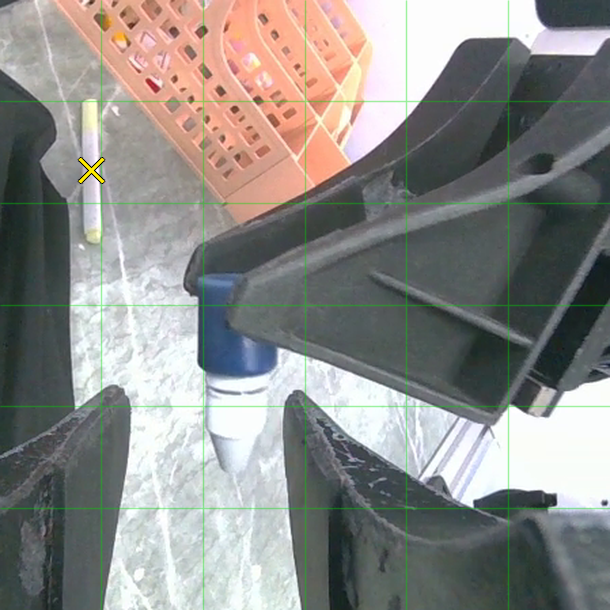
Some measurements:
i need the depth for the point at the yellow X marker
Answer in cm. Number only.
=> 44.0
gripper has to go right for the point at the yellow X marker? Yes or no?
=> No.
